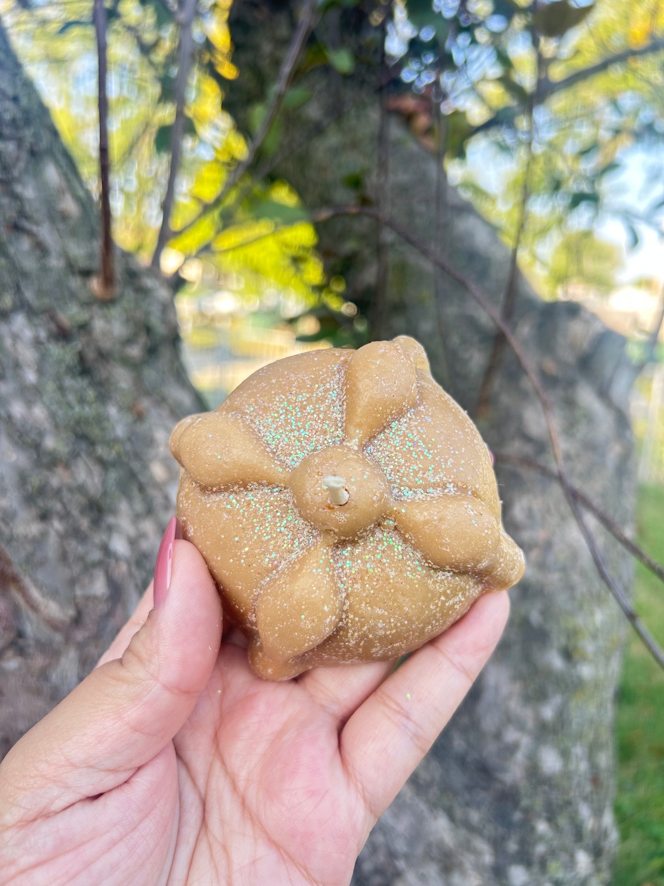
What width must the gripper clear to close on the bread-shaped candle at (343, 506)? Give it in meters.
0.074 meters or so.

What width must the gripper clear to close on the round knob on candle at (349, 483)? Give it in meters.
0.023 meters or so.

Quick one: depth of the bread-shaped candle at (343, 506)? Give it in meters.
Approximately 0.170 meters.

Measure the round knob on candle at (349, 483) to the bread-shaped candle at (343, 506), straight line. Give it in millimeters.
I get 5 millimeters.

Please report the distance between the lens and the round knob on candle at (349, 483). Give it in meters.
Estimated at 0.171 meters.

